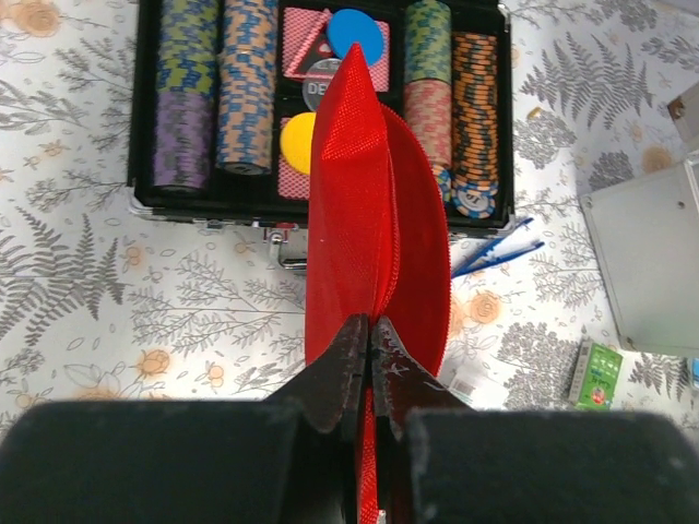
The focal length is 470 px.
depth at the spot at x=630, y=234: 39.6 cm
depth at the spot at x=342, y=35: 38.2 cm
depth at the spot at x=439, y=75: 37.3 cm
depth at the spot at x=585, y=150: 45.3 cm
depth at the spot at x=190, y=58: 33.6 cm
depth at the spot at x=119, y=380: 35.1 cm
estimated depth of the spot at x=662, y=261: 37.1 cm
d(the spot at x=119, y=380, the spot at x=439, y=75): 33.8 cm
